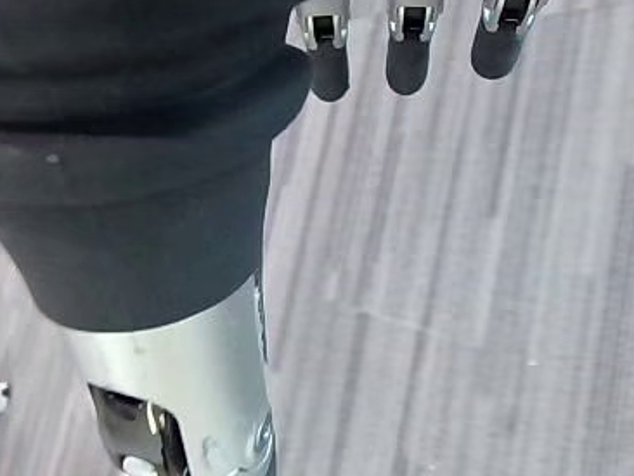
does pixel <607, 165> sit further than 100 cm away from the lens
Return JSON. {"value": false}
Depth to pixel <184, 295>, please. Answer in cm. Roughly is fine. Return JSON. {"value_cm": 7}
please estimate depth for pixel <260, 163>
Answer in cm. Roughly is fine. Return JSON. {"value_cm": 7}
What's the camera depth reading for pixel <612, 276>? Answer in cm. Roughly is fine. Return JSON. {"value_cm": 61}
How much is the distance from pixel <184, 295> to pixel <622, 75>? Answer in cm. Roughly is fine. Return JSON. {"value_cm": 73}
the camera and pixel <622, 75> more than 28 cm apart? Return JSON. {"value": true}
the depth at pixel <473, 210>? Answer in cm. Roughly is fine. Return JSON. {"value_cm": 77}
